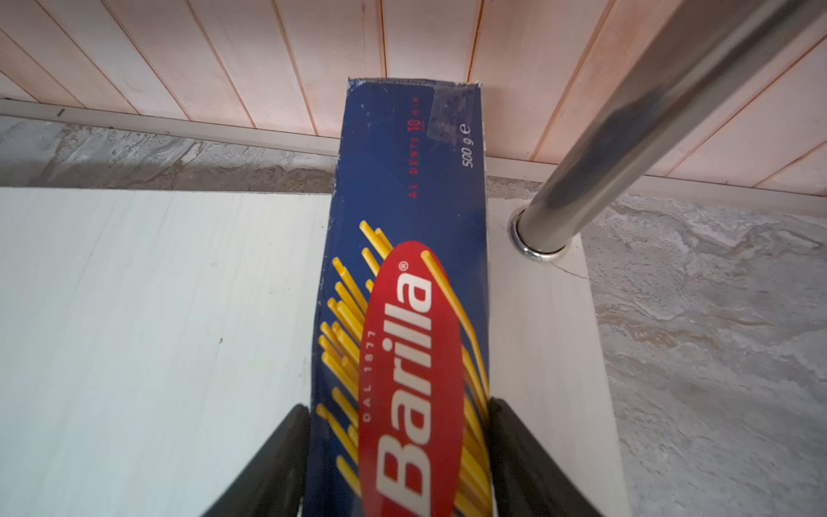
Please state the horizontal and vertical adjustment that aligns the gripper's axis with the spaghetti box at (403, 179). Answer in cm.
0.6 to the right, 5.8 up
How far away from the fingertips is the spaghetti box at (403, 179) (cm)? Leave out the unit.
8.5
